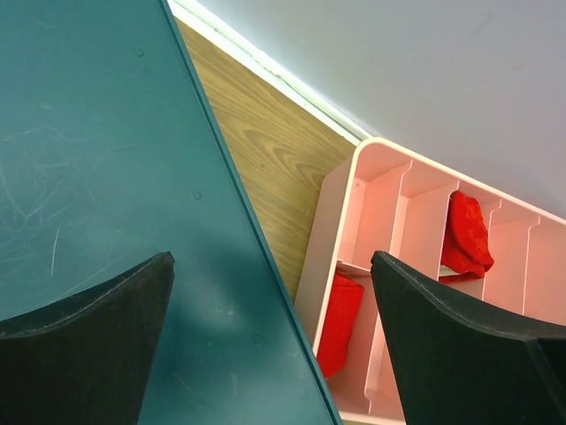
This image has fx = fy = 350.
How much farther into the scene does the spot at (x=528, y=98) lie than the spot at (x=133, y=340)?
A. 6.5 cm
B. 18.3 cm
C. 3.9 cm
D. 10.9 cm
B
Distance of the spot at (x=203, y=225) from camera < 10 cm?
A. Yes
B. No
B
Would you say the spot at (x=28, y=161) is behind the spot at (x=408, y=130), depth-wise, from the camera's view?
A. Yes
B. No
B
